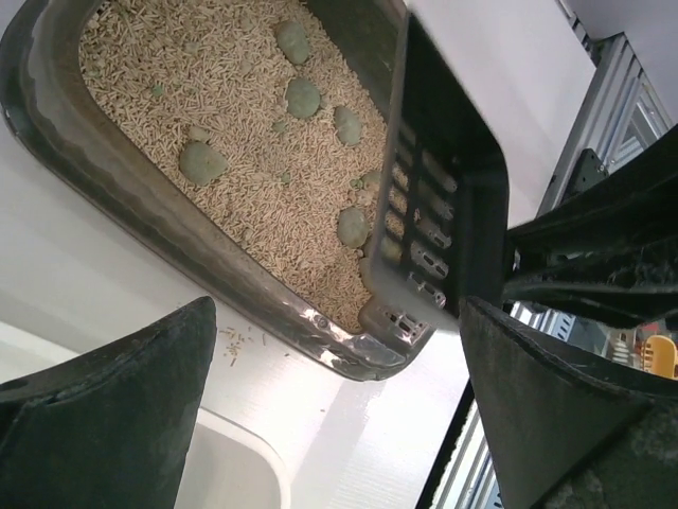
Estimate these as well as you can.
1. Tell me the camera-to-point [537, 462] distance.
Around 90 millimeters.
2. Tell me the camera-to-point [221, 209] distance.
Around 309 millimeters.
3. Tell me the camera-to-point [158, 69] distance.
Around 276 millimeters.
